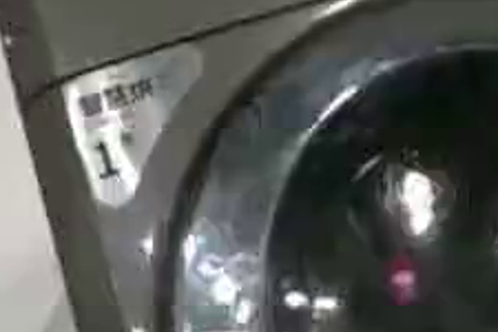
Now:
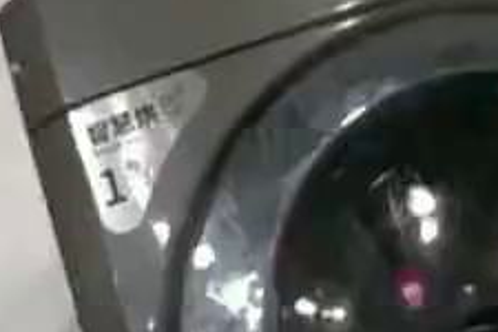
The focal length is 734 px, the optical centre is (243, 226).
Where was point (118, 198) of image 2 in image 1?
[111, 171]
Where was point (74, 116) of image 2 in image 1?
[67, 87]
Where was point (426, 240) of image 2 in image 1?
[419, 228]
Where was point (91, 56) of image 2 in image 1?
[85, 29]
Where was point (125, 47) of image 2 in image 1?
[120, 21]
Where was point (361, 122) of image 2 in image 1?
[357, 100]
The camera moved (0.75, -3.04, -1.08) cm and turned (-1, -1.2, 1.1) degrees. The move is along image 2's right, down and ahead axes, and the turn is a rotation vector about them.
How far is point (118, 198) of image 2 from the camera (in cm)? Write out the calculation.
Match in image 1: (111, 171)
Lens distortion: small
Without the rotation = (111, 171) rotated by (1, 1.2, -1.1) degrees = (125, 161)
Parallax in y = 161 − 198 = -37 px
Pixels from centre = 161 − 226 = -65 px
Depth = (focal length × move down − pixels from centre × move ahead) / parallax = (734 × (-3.04) − (-65) × (-1.08)) / (-37) = (-2231.36 − 70.2) / (-37) = -2301.56 / (-37) = 62.2 cm
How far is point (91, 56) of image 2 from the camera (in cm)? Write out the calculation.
Match in image 1: (85, 29)
Lens distortion: small
Without the rotation = (85, 29) rotated by (1, 1.2, -1.1) degrees = (96, 19)
Parallax in y = 19 − 56 = -37 px
Pixels from centre = 19 − 226 = -207 px
Depth = (focal length × move down − pixels from centre × move ahead) / parallax = (734 × (-3.04) − (-207) × (-1.08)) / (-37) = (-2231.36 − 223.56) / (-37) = -2454.92 / (-37) = 66.3 cm
